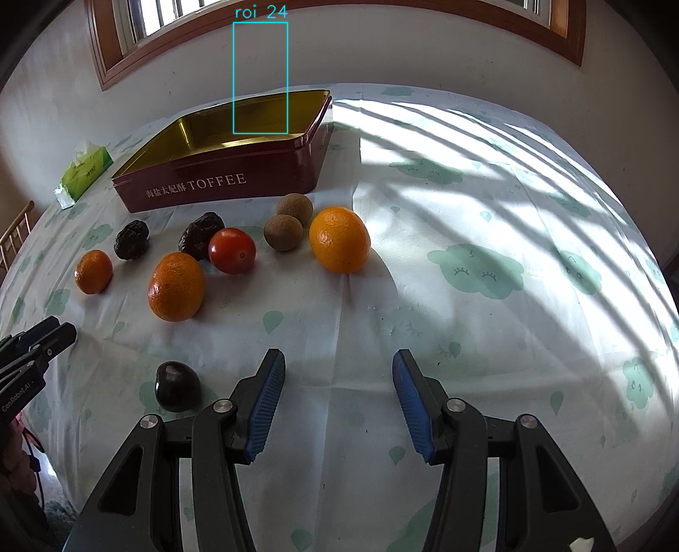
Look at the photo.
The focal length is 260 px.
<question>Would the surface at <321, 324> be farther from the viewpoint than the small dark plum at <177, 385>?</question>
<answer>yes</answer>
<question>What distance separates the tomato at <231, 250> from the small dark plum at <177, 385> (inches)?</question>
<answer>3.3 inches</answer>
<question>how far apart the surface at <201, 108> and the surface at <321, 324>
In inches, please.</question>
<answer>24.9 inches</answer>
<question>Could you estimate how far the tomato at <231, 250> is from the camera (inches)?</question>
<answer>5.7 inches</answer>
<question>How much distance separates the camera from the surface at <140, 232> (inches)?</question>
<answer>6.7 inches</answer>
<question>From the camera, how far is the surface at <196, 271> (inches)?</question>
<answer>5.3 inches</answer>
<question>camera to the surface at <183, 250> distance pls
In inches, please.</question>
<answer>6.0 inches</answer>
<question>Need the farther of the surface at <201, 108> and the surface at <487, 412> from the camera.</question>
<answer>the surface at <201, 108></answer>
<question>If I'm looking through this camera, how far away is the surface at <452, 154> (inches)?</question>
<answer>9.6 inches</answer>
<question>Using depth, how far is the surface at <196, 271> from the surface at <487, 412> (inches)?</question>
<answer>6.9 inches</answer>
